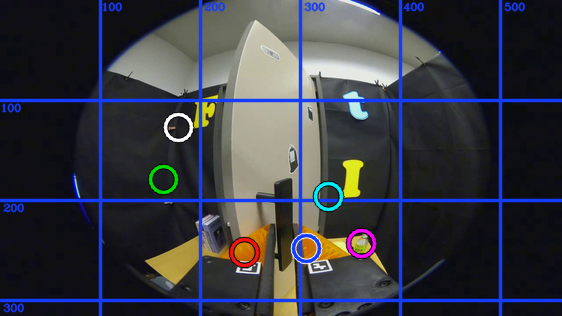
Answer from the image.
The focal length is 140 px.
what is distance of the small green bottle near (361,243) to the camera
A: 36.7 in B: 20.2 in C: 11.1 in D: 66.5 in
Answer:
B: 20.2 in
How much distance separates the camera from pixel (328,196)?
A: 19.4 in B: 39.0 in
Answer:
B: 39.0 in
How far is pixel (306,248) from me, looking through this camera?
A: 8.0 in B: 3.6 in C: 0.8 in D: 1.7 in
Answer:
B: 3.6 in
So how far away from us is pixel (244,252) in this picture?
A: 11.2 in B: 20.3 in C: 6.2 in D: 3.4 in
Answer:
D: 3.4 in
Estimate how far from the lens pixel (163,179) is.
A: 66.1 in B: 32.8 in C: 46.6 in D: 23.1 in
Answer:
B: 32.8 in
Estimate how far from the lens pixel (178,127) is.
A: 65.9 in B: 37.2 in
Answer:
B: 37.2 in
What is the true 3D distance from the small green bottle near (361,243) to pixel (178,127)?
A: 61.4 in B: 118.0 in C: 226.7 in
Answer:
A: 61.4 in
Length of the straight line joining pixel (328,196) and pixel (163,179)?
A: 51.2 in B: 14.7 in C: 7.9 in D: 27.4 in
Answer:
A: 51.2 in
